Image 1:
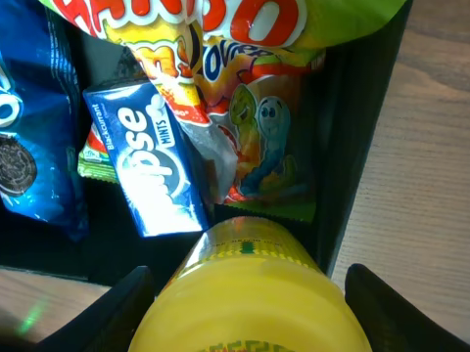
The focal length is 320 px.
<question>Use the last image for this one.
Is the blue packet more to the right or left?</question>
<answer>left</answer>
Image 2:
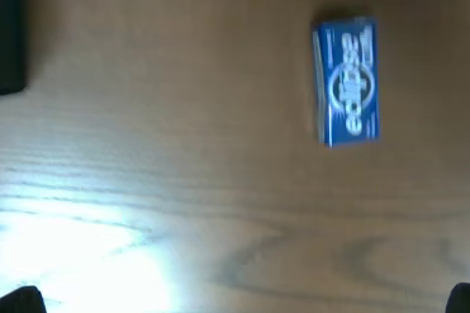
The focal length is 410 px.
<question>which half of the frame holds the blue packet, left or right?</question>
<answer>right</answer>
